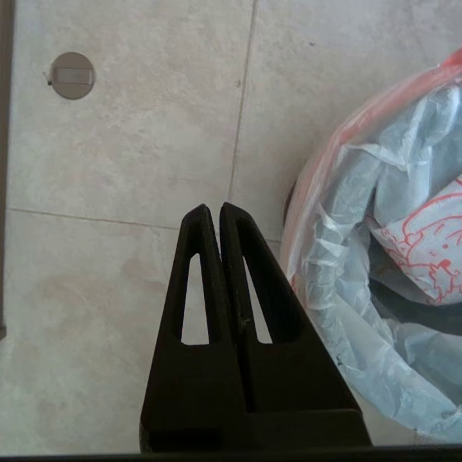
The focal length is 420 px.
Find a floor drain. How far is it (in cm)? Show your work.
Location: (72, 74)
Edges: (56, 57), (87, 94)
Size in the image = √((87 - 56)² + (94 - 57)²) = 48 px
Actual size ≈ 6.2 cm
Depth = focal length × actual size / size in the image = 420 × 6.2 / 48 = 54.2 cm
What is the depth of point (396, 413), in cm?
29.0
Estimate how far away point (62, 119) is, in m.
0.56
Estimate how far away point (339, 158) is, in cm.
27.7
